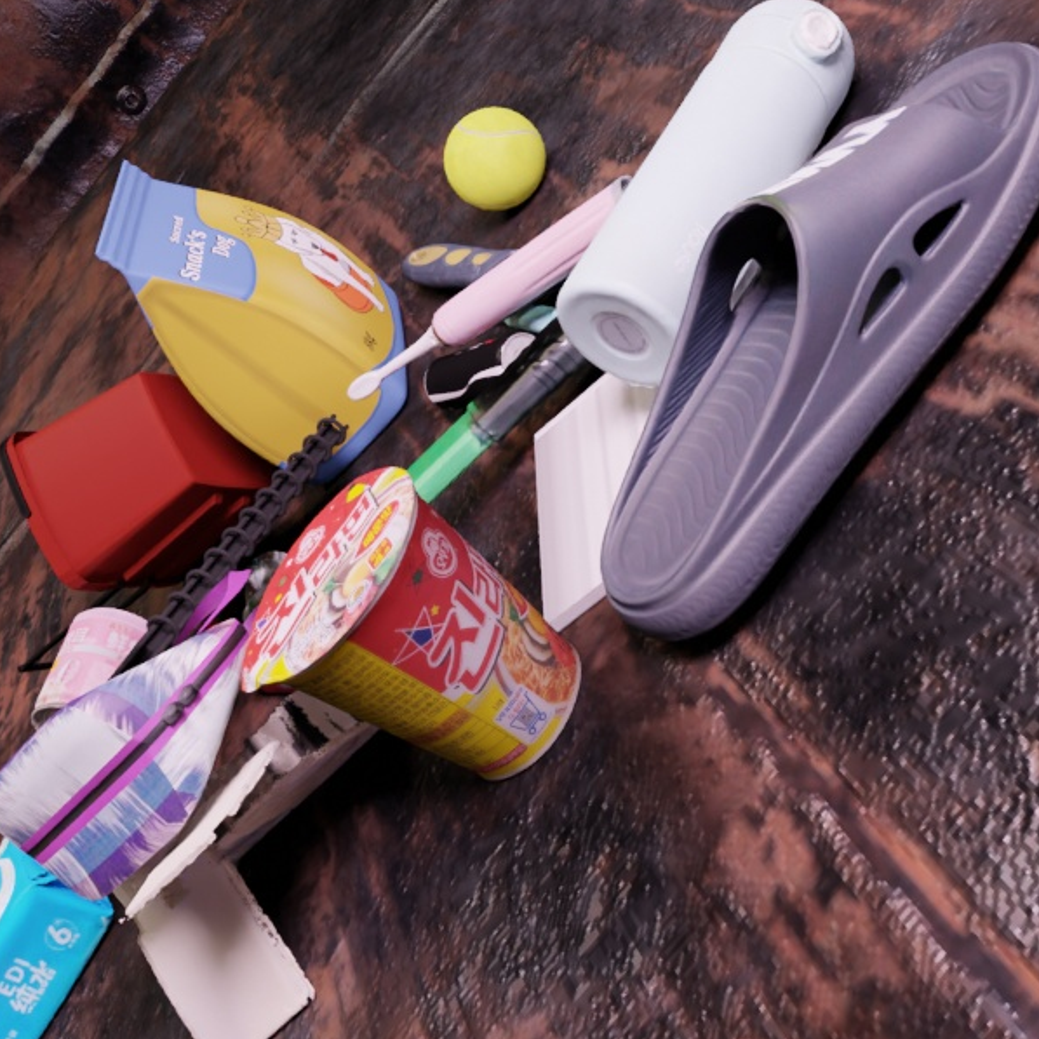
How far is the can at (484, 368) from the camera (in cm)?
88.1
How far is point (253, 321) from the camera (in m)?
0.970
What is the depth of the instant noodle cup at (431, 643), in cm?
65.3
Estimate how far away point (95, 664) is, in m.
0.985
